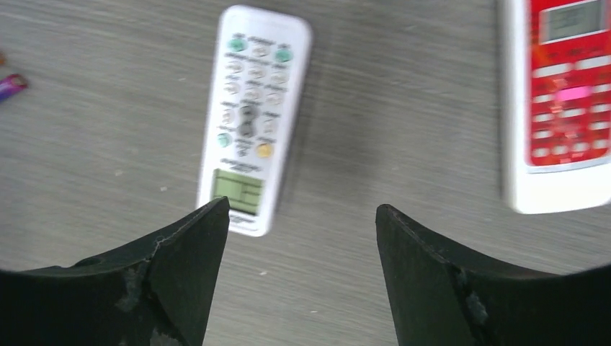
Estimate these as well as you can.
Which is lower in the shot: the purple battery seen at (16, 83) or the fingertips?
The fingertips.
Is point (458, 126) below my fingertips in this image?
No.
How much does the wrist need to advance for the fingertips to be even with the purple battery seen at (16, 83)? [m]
0.092 meters.
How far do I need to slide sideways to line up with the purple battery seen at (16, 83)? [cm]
Left by 18.8 centimeters.
